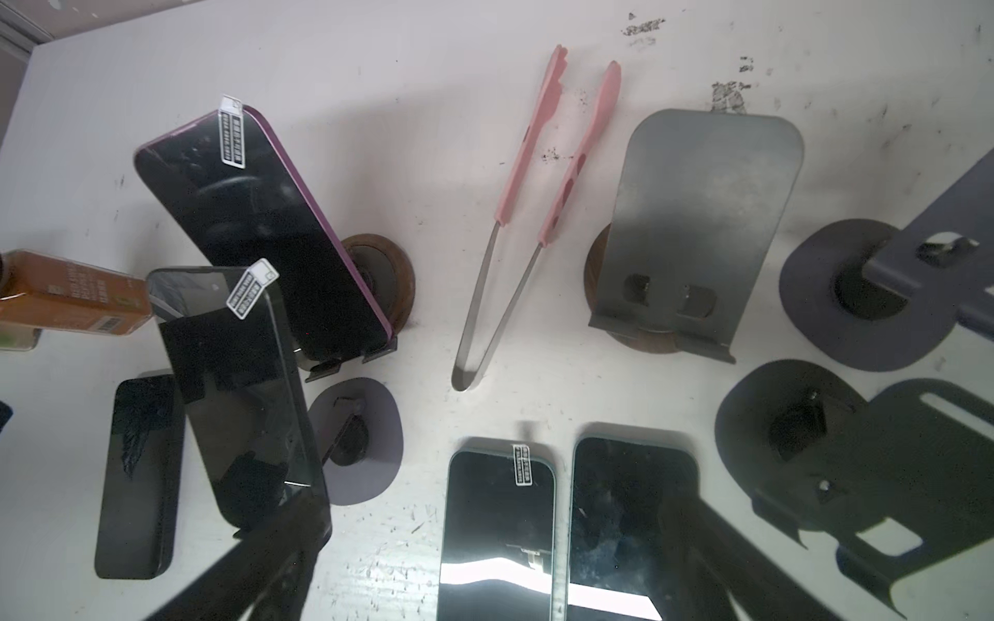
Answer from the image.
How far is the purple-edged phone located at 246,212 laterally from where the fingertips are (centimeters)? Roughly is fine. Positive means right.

-13

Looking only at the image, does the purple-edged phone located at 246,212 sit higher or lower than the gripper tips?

higher

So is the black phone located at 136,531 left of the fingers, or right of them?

left

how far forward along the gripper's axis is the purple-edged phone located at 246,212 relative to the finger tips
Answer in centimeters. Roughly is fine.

13

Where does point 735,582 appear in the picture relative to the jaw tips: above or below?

below

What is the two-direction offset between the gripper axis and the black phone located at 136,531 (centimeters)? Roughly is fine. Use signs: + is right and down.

[-29, 19]

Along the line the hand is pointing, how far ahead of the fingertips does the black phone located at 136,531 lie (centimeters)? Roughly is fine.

11

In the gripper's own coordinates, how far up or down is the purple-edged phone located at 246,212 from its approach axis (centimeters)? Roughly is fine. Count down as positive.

-5

